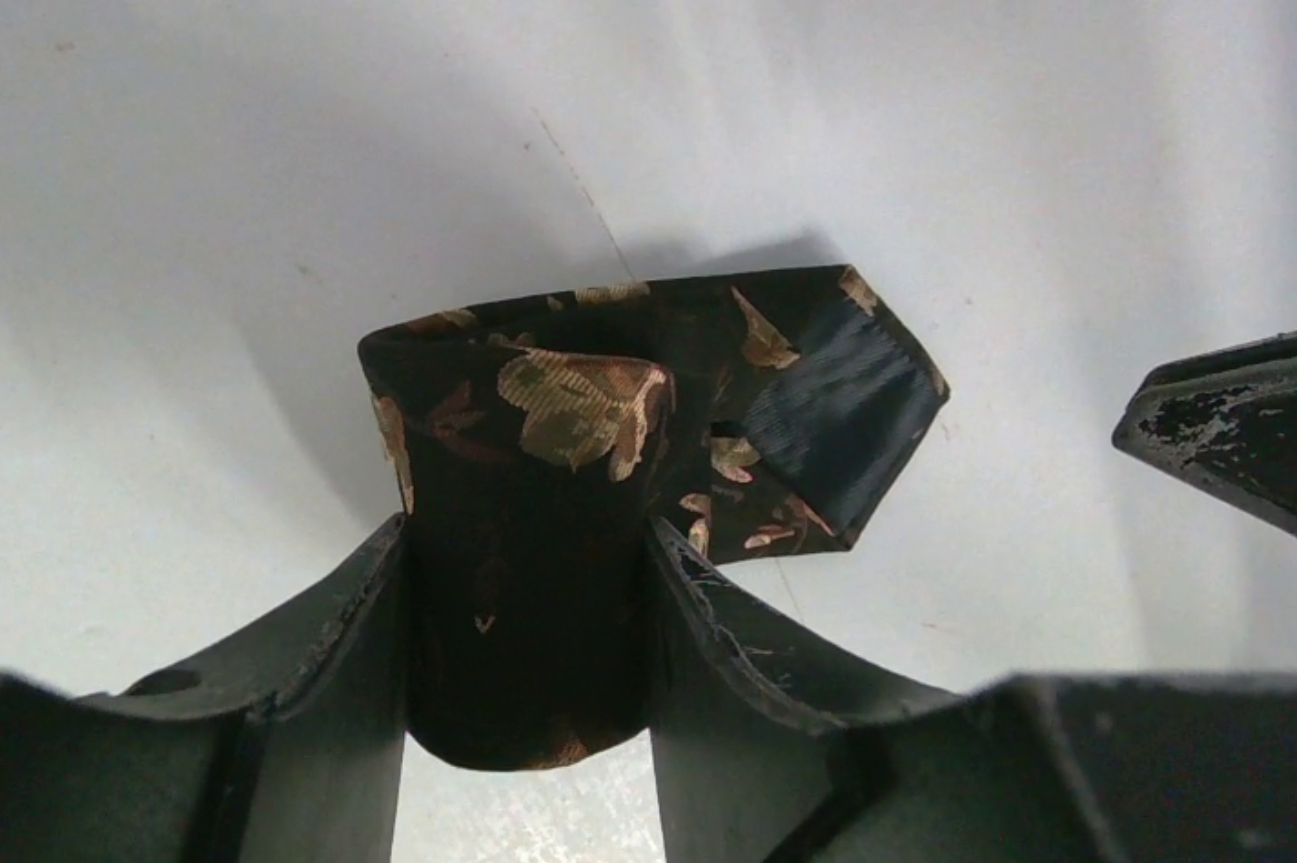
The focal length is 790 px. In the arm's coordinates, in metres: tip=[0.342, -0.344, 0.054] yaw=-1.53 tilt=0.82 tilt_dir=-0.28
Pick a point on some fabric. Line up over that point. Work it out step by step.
Fabric: at (716, 401)
Spot straight below the gripper: (529, 531)
Gap right in the image ~ 0.062 m
Gap up in the image ~ 0.021 m
Image right, in the arm's axes = (cos(yaw), sin(yaw)) = (cos(-1.53), sin(-1.53)) = (0.041, -0.999)
Image up, in the arm's axes = (-sin(yaw), cos(yaw)) = (0.999, 0.041)
Move = gap right * image right + gap up * image up = 0.062 * (0.041, -0.999) + 0.021 * (0.999, 0.041) = (0.024, -0.061) m
New position = tip + move = (0.342, -0.344) + (0.024, -0.061) = (0.366, -0.405) m
Distance to move = sqrt(0.024**2 + (-0.061)**2) = 0.066 m
Already lined up (within 0.02 m)? 0.066 >= 0.02, so no
